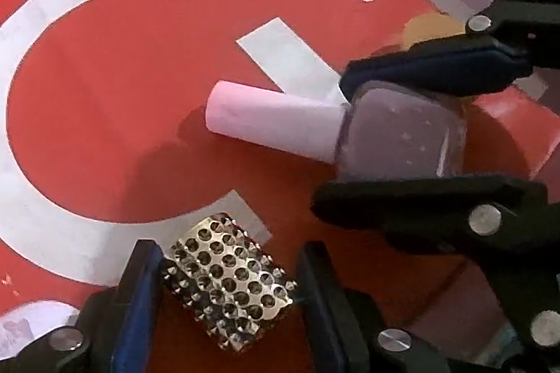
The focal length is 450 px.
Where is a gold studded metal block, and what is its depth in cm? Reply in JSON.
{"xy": [221, 274], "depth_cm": 10.3}
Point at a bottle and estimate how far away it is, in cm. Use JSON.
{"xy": [394, 133], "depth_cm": 11.9}
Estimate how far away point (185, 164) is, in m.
0.143
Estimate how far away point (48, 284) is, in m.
0.123
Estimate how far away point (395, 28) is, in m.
0.170
